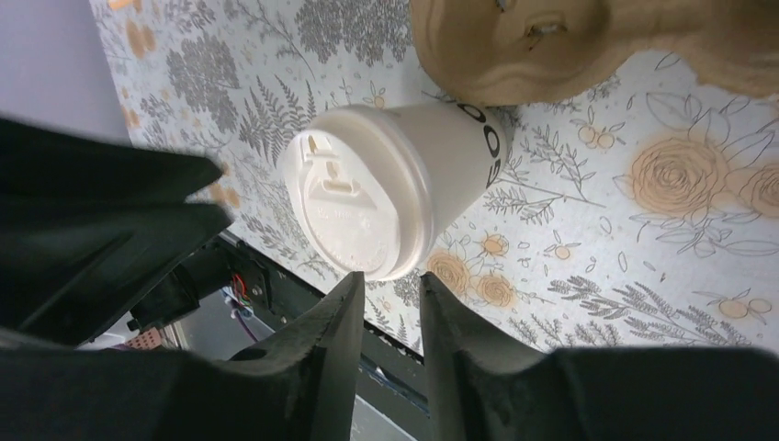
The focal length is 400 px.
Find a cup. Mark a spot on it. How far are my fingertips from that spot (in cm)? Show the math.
Where the fingertips would meet: pixel (391, 274), depth ~ 14.9 cm
Cup: pixel (388, 169), depth ~ 16.1 cm
Forward = object depth - fingertip depth = 16.1 - 14.9 = 1.2 cm
Right of the fingertips ~ -0.1 cm
Down from the fingertips ~ -4.1 cm
Total distance = sqrt(forward**2 + right**2 + down**2) = sqrt(1.2**2 + (-0.1)**2 + (-4.1)**2) = 4.3 cm
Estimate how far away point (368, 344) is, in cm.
44.2
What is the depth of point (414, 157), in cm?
16.3
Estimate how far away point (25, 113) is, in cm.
56.8
